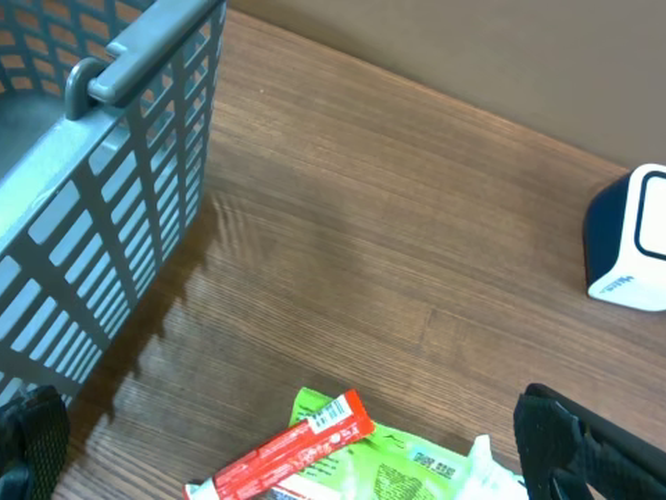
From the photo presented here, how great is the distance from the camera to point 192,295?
0.398m

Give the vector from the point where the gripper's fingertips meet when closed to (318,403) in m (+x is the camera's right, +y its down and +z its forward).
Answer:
(-0.003, 0.093, 0.277)

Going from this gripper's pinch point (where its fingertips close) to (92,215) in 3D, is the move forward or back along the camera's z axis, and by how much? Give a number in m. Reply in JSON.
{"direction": "forward", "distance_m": 0.101}

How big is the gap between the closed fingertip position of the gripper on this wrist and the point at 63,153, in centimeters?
12.2

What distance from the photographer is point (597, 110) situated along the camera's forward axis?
21.03 inches

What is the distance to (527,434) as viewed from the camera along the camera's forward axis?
0.312 feet

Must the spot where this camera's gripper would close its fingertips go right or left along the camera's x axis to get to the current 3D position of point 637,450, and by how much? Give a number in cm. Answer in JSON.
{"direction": "right", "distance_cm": 5.4}

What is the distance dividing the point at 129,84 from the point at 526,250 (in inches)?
17.46

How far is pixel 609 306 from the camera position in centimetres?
48.9

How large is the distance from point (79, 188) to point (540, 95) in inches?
20.66

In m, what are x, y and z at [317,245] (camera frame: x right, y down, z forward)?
(-0.017, -0.005, 0.447)

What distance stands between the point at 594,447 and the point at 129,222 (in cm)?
23.4

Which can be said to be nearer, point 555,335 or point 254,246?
point 254,246

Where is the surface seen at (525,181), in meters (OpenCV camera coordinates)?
(0.220, -0.079, 0.539)

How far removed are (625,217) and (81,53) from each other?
51.4cm

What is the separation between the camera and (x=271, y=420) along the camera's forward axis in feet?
1.208

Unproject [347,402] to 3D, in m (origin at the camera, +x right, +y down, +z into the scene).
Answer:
(0.010, 0.116, 0.345)

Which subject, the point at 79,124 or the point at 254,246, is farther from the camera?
the point at 254,246

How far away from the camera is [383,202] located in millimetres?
486

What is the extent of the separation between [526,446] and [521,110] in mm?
549

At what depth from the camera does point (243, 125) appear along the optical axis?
1.611ft

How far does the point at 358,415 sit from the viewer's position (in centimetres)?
34.2

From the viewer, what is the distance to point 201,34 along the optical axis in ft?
0.718

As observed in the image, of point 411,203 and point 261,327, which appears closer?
point 261,327

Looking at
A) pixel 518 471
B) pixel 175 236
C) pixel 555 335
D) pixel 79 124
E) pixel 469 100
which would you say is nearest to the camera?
pixel 79 124

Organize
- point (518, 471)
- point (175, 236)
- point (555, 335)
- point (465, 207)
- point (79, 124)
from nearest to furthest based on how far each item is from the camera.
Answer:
point (79, 124) < point (175, 236) < point (518, 471) < point (555, 335) < point (465, 207)

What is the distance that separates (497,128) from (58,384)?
1.743 feet
